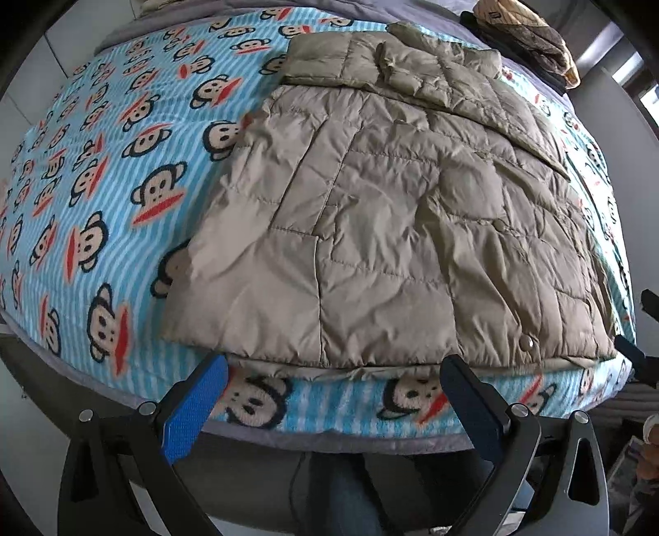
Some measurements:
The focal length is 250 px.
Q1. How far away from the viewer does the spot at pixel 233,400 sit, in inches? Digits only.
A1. 6.9

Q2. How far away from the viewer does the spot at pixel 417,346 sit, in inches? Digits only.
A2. 6.2

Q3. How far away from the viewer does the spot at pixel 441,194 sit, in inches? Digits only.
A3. 8.8

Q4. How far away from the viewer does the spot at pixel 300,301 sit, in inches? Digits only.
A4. 6.6

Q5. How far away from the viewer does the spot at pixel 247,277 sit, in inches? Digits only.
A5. 6.6

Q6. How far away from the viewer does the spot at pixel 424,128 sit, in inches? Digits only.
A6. 10.0

